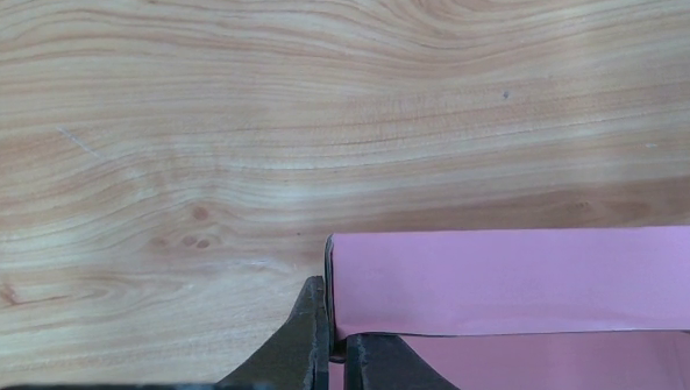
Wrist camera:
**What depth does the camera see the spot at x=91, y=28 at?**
198mm.

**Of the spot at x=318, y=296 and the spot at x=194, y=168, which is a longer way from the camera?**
The spot at x=194, y=168.

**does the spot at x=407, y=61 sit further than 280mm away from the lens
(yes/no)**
No.

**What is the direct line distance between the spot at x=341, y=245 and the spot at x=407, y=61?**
110mm.

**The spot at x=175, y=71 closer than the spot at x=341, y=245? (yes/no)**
No.

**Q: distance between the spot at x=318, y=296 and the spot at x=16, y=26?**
168mm.

